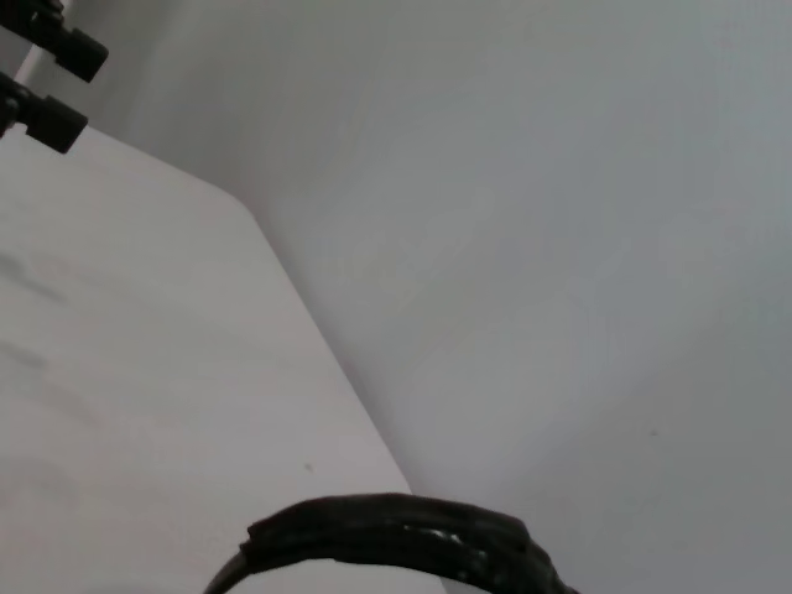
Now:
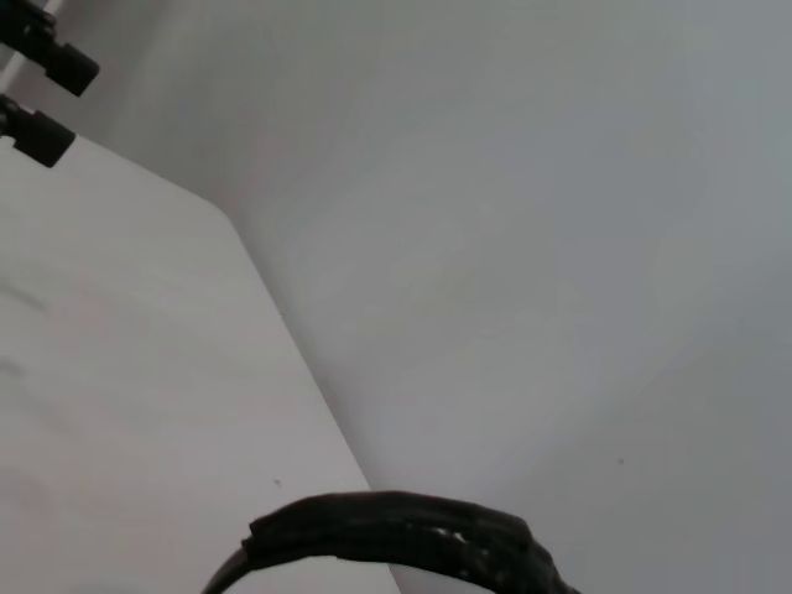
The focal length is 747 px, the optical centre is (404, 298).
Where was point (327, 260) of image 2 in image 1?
[345, 244]
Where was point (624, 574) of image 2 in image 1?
[658, 546]
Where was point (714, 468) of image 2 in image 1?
[746, 436]
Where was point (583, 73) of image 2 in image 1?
[597, 41]
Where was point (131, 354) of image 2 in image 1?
[156, 346]
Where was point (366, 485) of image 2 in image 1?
[396, 467]
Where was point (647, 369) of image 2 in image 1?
[674, 339]
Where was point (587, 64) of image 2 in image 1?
[600, 32]
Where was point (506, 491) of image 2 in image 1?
[535, 468]
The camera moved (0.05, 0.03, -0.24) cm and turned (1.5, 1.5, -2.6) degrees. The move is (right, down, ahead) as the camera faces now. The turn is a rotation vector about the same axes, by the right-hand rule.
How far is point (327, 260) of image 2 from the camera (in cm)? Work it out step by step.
Match in image 1: (345, 244)
Lens distortion: small
With the camera's turn undone = (345, 244) rotated by (-1.5, -1.5, 2.6) degrees = (327, 260)
Parallax in x = 327 - 327 = 0 px, too small to triangulate
Depth by eye ≈ 66.0 cm
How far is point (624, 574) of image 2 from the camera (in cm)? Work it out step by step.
Match in image 1: (658, 546)
Lens distortion: small
With the camera's turn undone = (658, 546) rotated by (-1.5, -1.5, 2.6) degrees = (627, 577)
Parallax in x = 627 - 624 = 3 px, too small to triangulate
Depth by eye ≈ 41.4 cm
